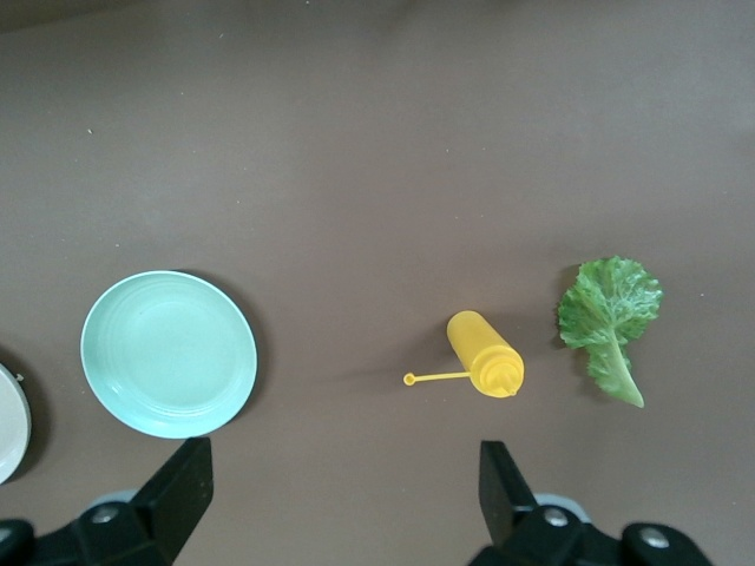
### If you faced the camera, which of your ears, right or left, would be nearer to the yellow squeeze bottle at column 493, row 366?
left

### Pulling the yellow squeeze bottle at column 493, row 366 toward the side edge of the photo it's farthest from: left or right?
left

